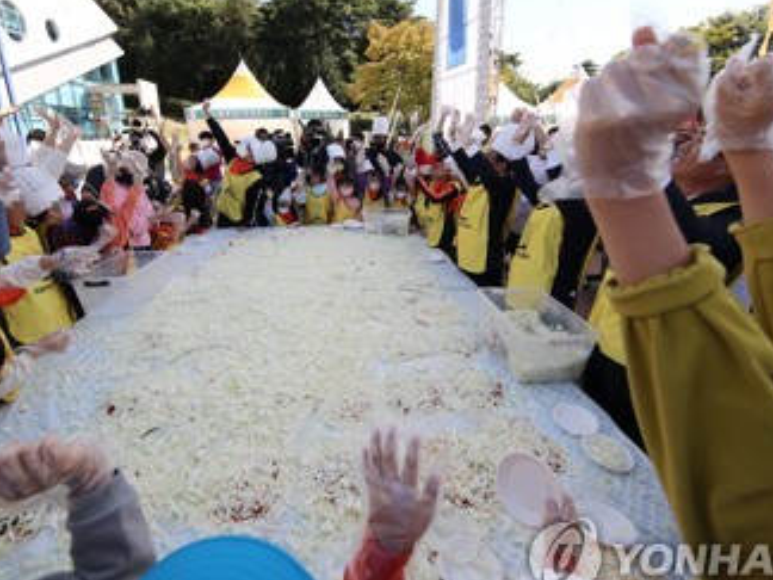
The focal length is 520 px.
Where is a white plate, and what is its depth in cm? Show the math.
Pixel: (528, 488)
Edges: (511, 454), (542, 523)
Apparent size = √((542 − 511)² + (523 − 454)²) = 76 px
True size ≈ 16.4 cm
Distance = focal length × true size ÷ apparent size = 520 × 16.4 ÷ 76 = 112.2 cm
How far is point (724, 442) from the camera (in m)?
0.468
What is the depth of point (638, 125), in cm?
51.6
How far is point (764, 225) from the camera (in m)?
0.640
